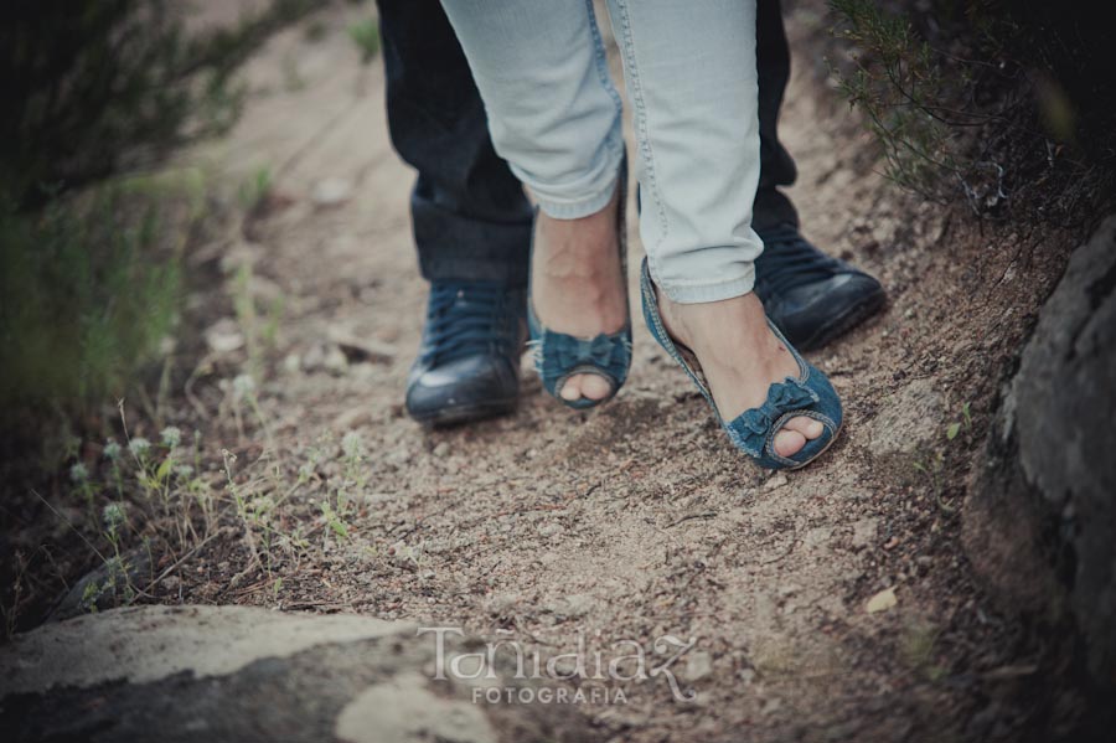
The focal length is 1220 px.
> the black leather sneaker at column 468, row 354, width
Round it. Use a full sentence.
The width across the black leather sneaker at column 468, row 354 works out to 9 centimeters.
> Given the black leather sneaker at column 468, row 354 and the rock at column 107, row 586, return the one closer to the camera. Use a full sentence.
In the depth comparison of the black leather sneaker at column 468, row 354 and the rock at column 107, row 586, the closer one is the rock.
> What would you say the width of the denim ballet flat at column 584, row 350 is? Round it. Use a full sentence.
To fit around the denim ballet flat at column 584, row 350, the fingers should spread 9 centimeters.
